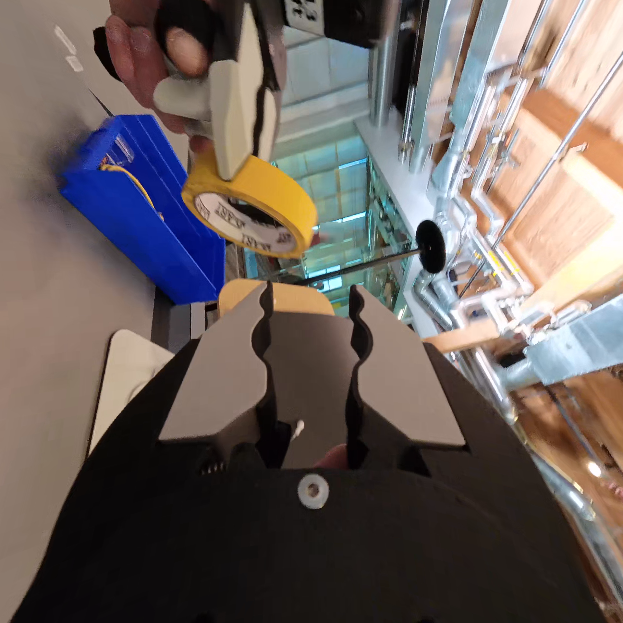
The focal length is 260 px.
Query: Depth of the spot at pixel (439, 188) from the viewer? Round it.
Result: 3.2 meters
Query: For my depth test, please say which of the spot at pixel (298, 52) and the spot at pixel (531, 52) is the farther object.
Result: the spot at pixel (298, 52)
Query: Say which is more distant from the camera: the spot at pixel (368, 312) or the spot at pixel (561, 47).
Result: the spot at pixel (561, 47)
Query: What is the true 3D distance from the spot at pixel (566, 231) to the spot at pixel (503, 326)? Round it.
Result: 1.1 meters
